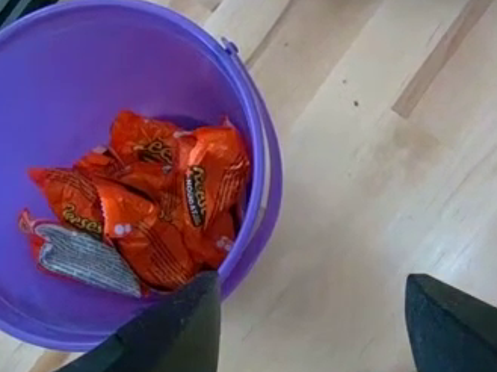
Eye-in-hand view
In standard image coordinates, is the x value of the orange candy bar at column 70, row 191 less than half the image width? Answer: Yes.
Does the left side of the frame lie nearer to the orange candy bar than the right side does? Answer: Yes.
